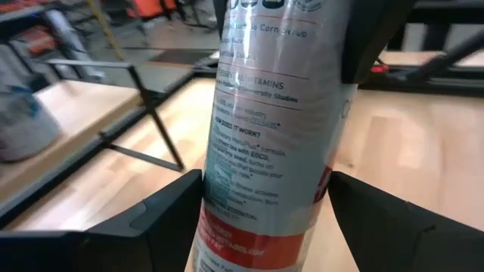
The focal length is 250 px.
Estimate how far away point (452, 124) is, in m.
0.358
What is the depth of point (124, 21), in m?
3.838
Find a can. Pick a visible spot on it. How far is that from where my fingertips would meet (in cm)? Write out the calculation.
Where the fingertips would meet: at (266, 181), depth ≈ 11.0 cm
Can: at (283, 98), depth ≈ 7.9 cm
Ahead = object depth - fingertip depth = 7.9 - 11.0 = -3.1 cm
Right of the fingertips ≈ 0.2 cm
Down from the fingertips ≈ -3.2 cm
Distance = √(ahead² + right² + down²) = √((-3.1)² + 0.2² + (-3.2)²) = 4.5 cm
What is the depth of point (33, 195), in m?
0.400
